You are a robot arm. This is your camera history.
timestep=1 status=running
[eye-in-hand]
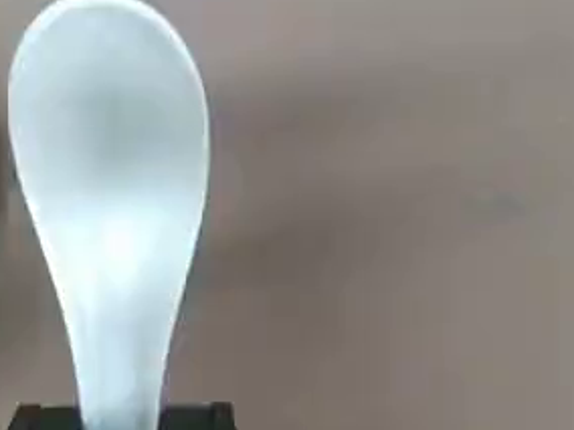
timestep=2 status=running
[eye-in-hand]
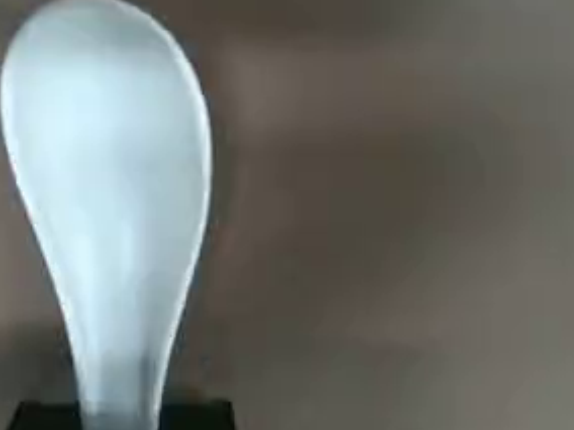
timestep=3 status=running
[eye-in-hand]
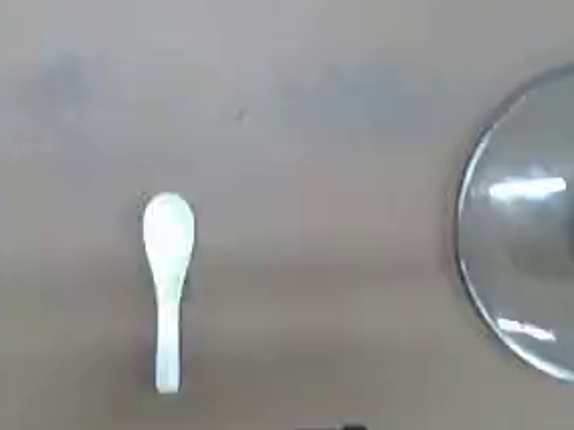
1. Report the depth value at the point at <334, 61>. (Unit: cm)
Estimated at 56.3 centimeters.
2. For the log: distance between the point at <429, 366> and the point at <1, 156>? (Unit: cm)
About 34.7 centimeters.
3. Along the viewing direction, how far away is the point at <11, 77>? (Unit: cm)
Around 53.1 centimeters.
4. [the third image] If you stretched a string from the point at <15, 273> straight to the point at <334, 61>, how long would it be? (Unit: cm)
It comes to 27.5 centimeters.
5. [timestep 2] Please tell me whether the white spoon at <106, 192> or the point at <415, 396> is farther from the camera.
I think the point at <415, 396>.
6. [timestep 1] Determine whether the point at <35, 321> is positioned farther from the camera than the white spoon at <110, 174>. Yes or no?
Yes
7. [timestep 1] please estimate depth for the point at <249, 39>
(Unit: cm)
38.9 centimeters from the camera.
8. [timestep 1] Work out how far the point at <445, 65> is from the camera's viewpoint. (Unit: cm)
About 40.8 centimeters.
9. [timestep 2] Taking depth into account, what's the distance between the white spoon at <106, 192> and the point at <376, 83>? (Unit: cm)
I get 5.2 centimeters.
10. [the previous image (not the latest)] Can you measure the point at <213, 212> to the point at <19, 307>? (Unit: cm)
Roughly 4.6 centimeters.
